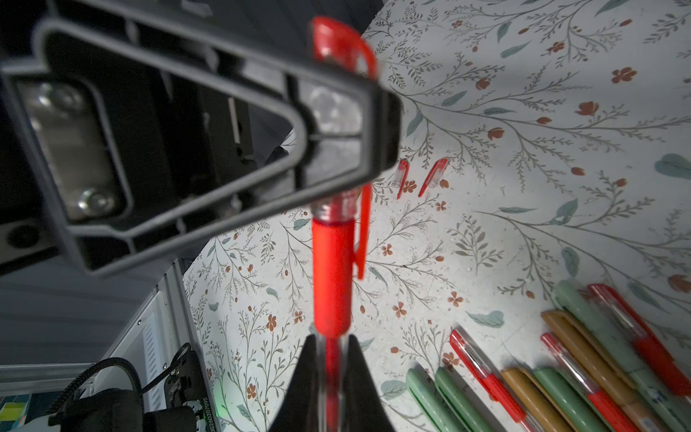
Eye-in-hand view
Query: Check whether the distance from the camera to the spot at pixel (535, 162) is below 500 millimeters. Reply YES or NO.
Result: YES.
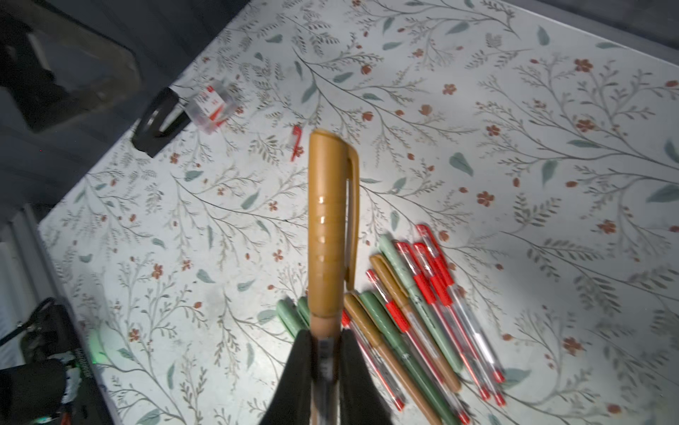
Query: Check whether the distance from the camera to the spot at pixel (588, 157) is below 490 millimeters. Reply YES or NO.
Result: YES.
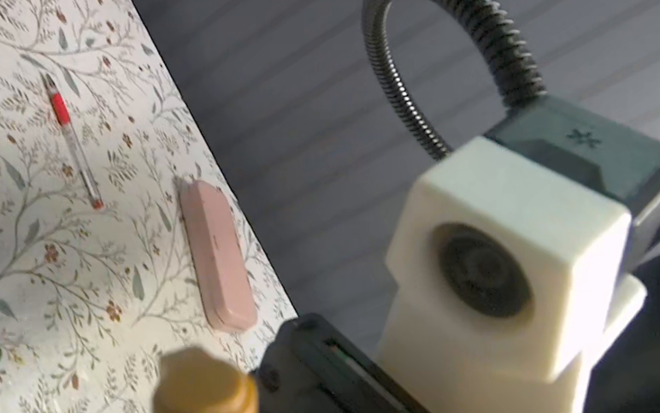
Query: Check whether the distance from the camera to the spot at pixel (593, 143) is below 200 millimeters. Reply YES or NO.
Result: YES.
